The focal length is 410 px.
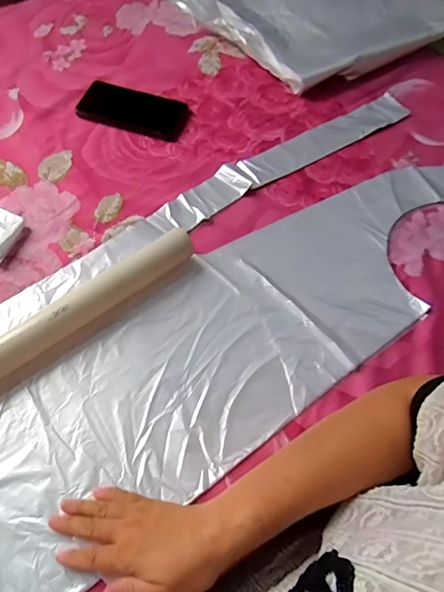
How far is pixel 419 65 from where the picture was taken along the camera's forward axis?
2.492 ft

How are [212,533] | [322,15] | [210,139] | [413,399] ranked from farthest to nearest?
[322,15]
[210,139]
[413,399]
[212,533]

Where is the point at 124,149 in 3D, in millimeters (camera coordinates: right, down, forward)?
(-150, -209, 603)

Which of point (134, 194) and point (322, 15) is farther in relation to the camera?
point (322, 15)

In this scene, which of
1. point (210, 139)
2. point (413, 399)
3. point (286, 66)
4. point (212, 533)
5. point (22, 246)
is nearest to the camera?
point (212, 533)

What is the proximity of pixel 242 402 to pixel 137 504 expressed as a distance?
0.153 meters

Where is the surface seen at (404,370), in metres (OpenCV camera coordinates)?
(0.186, 0.086, 0.495)

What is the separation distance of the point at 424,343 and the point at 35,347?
0.426 metres

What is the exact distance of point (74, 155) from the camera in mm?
581

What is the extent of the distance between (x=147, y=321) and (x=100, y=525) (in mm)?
225

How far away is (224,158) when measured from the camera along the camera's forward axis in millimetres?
622

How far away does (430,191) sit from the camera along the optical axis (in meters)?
0.630

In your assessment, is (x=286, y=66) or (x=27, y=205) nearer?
(x=27, y=205)

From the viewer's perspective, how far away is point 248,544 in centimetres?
31.1

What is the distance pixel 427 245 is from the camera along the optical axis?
58.6 cm

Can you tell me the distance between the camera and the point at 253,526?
0.316m

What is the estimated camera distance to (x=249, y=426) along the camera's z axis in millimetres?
428

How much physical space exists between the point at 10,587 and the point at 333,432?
0.311 m

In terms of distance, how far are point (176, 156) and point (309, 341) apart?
0.324 metres

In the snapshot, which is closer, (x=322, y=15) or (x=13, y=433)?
(x=13, y=433)

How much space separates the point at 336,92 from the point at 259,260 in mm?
353

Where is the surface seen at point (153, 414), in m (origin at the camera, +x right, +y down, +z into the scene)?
(-0.075, 0.126, 0.414)

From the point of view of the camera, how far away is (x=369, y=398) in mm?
374
